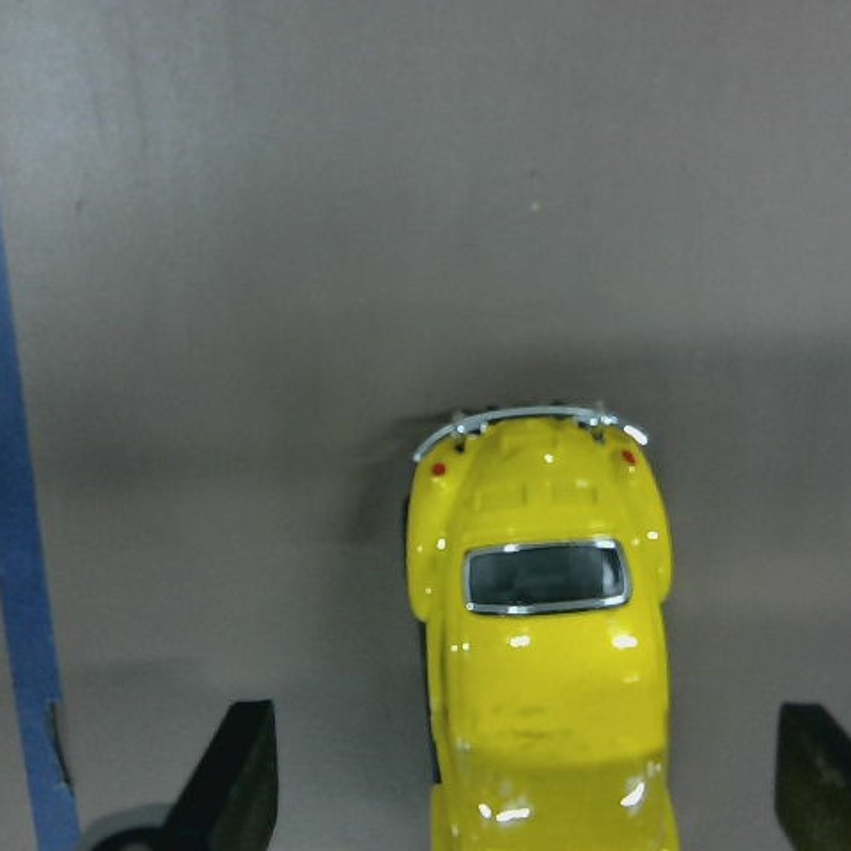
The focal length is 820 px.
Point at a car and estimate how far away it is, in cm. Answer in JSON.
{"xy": [539, 621], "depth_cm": 13.0}
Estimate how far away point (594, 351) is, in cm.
15.3
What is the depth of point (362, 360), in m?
0.155
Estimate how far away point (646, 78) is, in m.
0.143
